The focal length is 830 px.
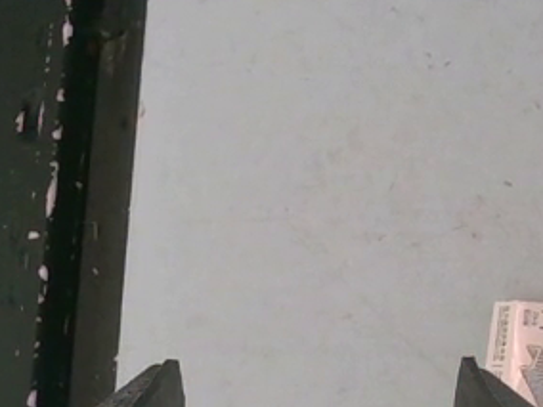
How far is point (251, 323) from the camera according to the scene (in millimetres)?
336

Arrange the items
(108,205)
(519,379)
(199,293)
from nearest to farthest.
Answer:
(519,379)
(199,293)
(108,205)

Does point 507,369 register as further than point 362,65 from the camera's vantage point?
No

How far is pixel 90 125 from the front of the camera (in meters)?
0.382

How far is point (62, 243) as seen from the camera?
1.204 feet

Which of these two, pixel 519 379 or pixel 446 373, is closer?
pixel 519 379

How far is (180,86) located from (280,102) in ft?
0.149

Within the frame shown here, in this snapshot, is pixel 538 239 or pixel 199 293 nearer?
pixel 538 239

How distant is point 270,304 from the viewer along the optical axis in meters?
0.337

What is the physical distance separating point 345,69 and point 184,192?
0.283ft

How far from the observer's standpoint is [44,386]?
0.346 meters

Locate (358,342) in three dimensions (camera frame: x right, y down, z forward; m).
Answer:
(0.035, 0.056, 0.325)

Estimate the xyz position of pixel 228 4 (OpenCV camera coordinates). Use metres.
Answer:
(-0.018, -0.087, 0.379)

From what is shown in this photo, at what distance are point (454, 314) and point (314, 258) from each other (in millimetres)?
61

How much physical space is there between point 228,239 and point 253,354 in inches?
1.95

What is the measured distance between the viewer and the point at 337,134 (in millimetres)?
352

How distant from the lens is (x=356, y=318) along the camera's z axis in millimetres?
328

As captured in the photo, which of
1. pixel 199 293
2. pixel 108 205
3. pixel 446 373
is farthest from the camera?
pixel 108 205

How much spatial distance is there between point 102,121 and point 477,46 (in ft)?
0.549

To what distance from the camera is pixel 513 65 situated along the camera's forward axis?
1.132ft

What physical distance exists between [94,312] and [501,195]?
7.01 inches

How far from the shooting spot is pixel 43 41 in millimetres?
390

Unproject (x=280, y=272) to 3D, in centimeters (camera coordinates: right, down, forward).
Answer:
(0.4, 2.9, 34.0)
